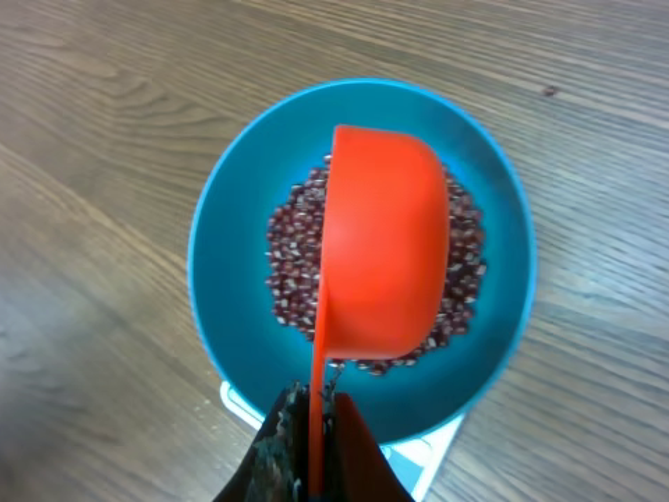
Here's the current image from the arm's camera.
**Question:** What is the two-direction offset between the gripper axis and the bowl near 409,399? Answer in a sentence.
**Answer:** Move the gripper 4.0 cm to the right and 8.8 cm down.

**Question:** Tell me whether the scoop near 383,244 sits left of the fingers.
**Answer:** no

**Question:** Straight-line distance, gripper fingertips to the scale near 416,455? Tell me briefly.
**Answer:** Close to 19.7 cm.

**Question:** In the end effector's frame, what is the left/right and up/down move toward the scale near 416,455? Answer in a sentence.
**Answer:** Move the gripper 5.2 cm to the right and 14.8 cm down.

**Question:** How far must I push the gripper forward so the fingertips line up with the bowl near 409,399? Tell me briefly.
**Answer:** Something like 10.0 cm.

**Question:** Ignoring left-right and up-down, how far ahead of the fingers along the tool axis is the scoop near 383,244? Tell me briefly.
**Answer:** It's 1.7 cm.

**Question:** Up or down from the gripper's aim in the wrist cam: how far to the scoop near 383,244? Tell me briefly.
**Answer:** 3.2 cm up in the wrist view.

